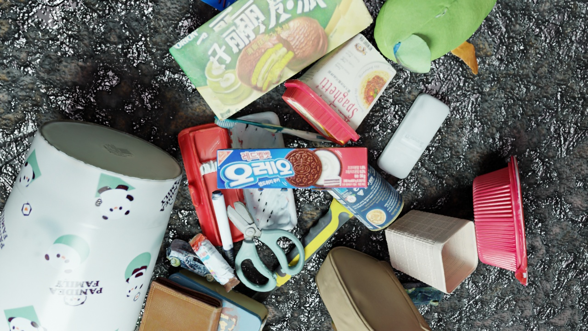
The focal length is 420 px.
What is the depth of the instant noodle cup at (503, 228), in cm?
65.0
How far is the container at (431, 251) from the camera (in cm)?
66.9
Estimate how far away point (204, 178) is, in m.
0.641
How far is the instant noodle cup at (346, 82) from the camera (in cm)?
58.6
